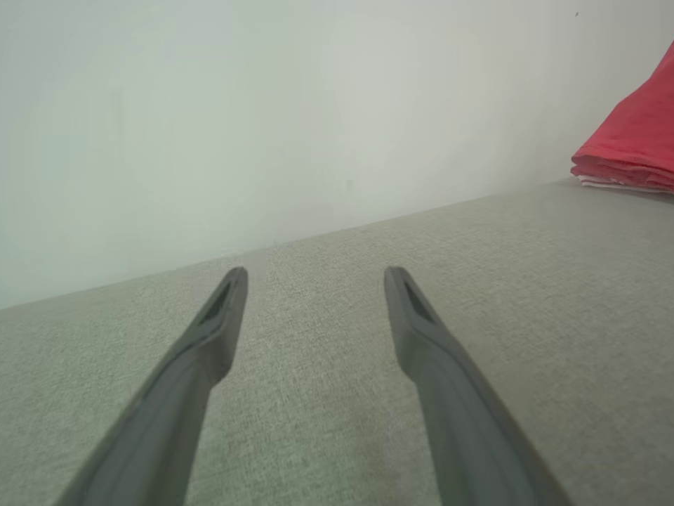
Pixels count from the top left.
> In this picture, how far from the camera is the wall at (142, 141)?
(a) 38.0 cm
(b) 81.6 cm
(a)
> So is pixel (625, 292) further from the camera than 10 cm, would you say?
(a) No
(b) Yes
(b)
> Estimate depth: pixel (643, 385).
(a) 4.0 cm
(b) 31.4 cm
(c) 7.9 cm
(d) 15.8 cm
(d)
> Which lies at a shorter distance from the camera: pixel (591, 301) or pixel (611, 23)?
(a) pixel (611, 23)
(b) pixel (591, 301)
(b)
> Which has the larger depth value, pixel (31, 477) or pixel (266, 67)?
(a) pixel (266, 67)
(b) pixel (31, 477)
(a)
> Pixel (137, 109) is how far from the camera?
(a) 9.6 cm
(b) 15.0 cm
(c) 36.4 cm
(d) 23.4 cm
(c)
